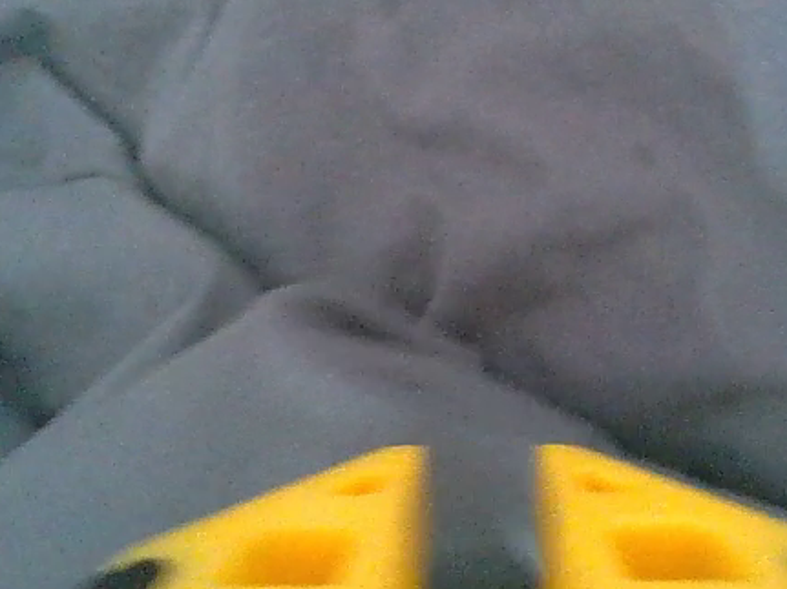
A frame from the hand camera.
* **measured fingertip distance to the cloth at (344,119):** 16.0 centimeters.
